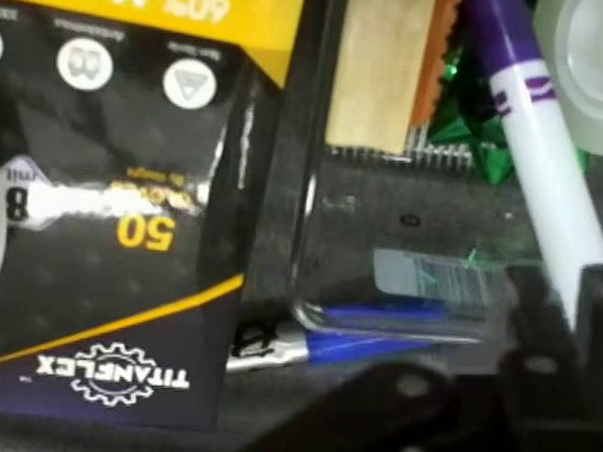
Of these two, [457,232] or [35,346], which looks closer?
[35,346]

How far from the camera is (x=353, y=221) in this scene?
0.798 feet

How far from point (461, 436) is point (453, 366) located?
0.190m

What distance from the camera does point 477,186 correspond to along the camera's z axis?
0.882ft

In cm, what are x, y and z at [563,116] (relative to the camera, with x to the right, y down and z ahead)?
(6.2, -2.6, 20.9)

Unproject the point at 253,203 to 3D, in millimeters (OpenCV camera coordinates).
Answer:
(-11, -5, 216)

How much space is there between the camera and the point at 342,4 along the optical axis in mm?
194

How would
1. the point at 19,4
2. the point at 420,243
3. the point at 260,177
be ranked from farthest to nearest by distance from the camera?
the point at 420,243 > the point at 260,177 > the point at 19,4

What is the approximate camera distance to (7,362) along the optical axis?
0.229 metres

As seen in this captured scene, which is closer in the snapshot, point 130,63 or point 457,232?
point 130,63

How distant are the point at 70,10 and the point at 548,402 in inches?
5.02

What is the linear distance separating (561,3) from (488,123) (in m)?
0.039

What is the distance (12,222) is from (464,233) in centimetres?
11.9

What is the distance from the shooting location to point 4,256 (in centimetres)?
21.3

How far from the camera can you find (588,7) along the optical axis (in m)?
0.208

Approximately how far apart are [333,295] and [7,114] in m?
0.084

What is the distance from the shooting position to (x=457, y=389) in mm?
125

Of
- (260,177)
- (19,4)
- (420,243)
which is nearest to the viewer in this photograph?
(19,4)

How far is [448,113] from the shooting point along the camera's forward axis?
0.806 feet

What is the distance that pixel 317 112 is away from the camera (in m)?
0.200

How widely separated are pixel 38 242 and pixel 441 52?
101 millimetres

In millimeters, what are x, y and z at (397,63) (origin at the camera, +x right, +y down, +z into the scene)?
(22, -36, 200)
